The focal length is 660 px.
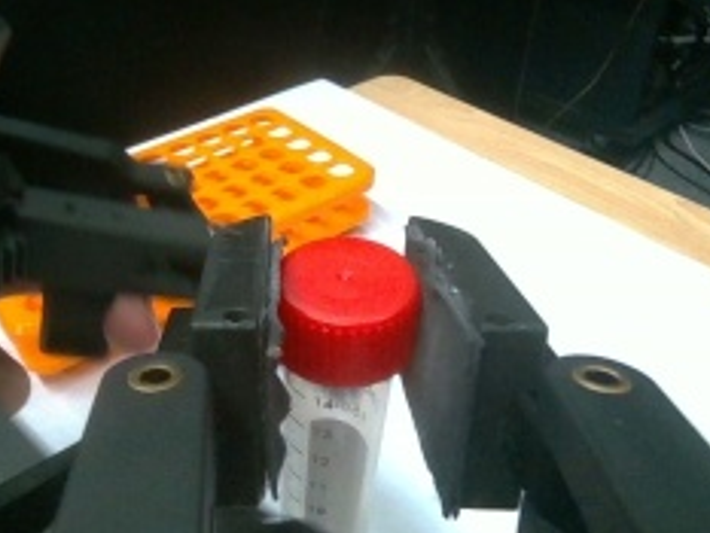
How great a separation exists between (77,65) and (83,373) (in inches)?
32.55

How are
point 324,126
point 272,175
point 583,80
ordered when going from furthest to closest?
point 583,80 → point 324,126 → point 272,175

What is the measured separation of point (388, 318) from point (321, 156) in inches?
14.89

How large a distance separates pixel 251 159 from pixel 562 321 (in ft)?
0.706

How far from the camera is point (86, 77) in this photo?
103.6 cm

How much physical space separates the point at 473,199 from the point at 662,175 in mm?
1434

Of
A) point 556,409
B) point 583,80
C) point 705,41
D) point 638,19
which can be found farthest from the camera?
point 705,41

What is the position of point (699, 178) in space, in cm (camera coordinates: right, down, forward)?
(83.6, -22.0, 172.7)

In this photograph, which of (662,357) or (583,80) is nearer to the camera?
(662,357)

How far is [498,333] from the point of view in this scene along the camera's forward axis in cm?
7.5

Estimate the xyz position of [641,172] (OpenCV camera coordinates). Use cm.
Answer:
(71.1, -24.0, 175.0)

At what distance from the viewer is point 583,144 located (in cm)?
165.7

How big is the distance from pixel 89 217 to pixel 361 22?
154.3cm

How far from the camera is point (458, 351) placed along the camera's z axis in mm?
80

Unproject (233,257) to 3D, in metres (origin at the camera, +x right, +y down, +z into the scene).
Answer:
(-0.017, -0.001, 0.089)

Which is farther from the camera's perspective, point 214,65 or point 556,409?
point 214,65

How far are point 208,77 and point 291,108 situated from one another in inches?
29.04

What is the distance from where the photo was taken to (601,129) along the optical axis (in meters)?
1.639

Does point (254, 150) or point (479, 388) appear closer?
point (479, 388)

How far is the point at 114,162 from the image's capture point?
166mm

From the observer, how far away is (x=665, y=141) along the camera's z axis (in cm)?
185.6

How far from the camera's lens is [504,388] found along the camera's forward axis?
0.078 meters

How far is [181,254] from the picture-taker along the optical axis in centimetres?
14.5
